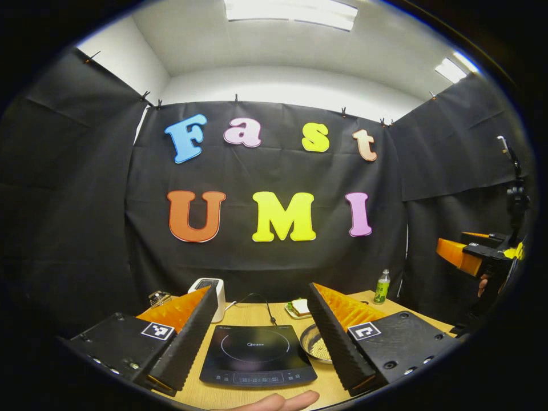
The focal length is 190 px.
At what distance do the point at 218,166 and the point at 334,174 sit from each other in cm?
66.5

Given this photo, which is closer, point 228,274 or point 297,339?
point 297,339

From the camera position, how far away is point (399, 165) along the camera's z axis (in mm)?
1091

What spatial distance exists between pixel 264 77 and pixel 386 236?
5.360ft

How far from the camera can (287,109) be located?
106.9 cm

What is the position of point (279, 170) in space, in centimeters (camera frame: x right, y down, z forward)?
(3.1, -22.0, 98.9)

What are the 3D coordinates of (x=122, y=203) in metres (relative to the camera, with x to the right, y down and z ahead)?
(-0.814, -0.016, 0.733)

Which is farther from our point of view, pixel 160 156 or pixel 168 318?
pixel 160 156

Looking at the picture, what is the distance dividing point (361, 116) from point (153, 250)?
5.772 ft

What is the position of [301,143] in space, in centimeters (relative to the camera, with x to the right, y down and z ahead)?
(17.0, -42.5, 103.9)

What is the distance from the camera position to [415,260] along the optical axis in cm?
83.4

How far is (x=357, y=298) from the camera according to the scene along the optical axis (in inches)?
29.52

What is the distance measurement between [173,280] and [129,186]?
65.1 cm

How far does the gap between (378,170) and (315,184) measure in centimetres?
48.1

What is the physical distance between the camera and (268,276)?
2.850ft

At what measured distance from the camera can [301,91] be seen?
46.20 inches

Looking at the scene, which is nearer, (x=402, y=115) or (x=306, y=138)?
(x=306, y=138)

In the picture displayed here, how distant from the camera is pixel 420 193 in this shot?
886 mm

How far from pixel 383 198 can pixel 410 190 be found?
230 millimetres

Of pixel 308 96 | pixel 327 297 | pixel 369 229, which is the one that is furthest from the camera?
pixel 308 96

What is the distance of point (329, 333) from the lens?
7.8 centimetres

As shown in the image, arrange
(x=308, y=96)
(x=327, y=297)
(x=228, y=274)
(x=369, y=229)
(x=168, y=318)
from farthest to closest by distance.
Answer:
(x=308, y=96) → (x=369, y=229) → (x=228, y=274) → (x=327, y=297) → (x=168, y=318)

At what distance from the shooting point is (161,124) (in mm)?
934
